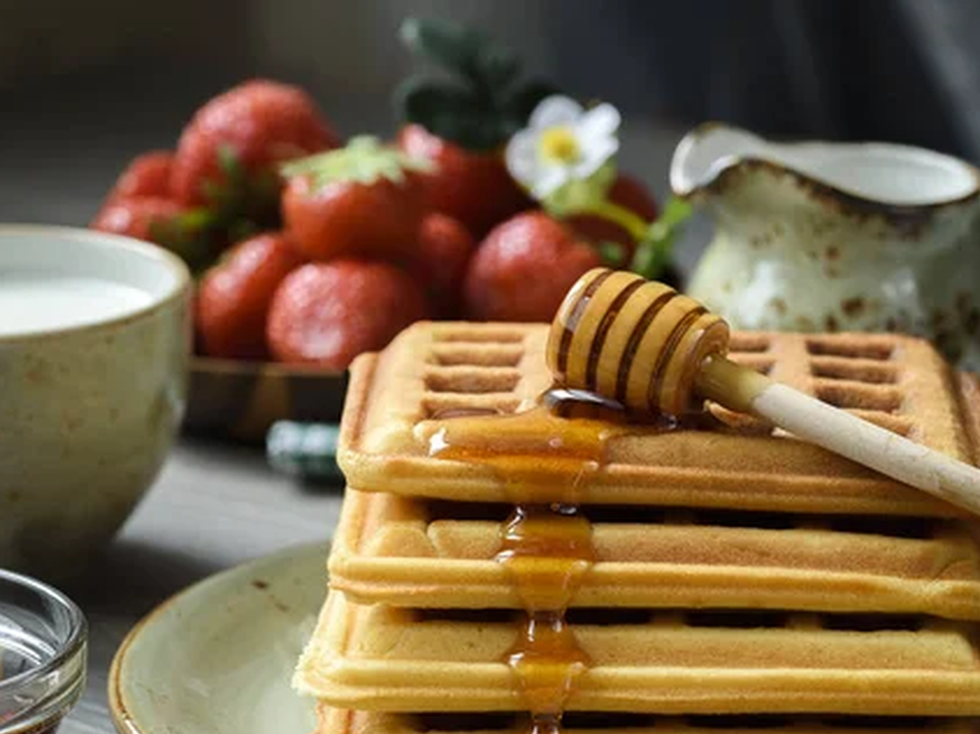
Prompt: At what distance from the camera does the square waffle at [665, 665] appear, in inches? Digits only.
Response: 20.7

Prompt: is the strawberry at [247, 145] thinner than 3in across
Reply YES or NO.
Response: YES.

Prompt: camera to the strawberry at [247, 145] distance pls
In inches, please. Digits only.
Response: 31.3

